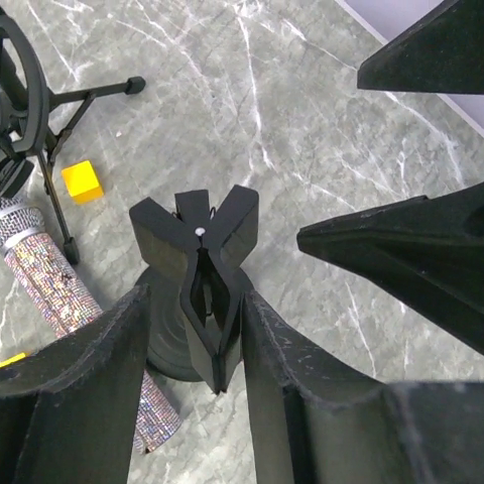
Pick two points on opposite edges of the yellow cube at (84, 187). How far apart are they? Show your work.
True span: about 3.3 cm
Edges: (74, 165), (90, 201)
Span in pixels = sqrt((90 - 74)^2 + (201 - 165)^2) = 39 px
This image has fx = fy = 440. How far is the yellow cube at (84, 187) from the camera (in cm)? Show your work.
Depth = focal length * true span / span in pixels = 440 * 3.3 / 39 = 37.2 cm
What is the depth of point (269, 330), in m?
0.103
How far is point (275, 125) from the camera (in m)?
0.414
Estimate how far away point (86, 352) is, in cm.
8.8
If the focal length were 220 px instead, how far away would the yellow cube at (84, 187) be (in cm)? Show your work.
Depth = focal length * true span / span in pixels = 220 * 3.3 / 39 = 18.6 cm
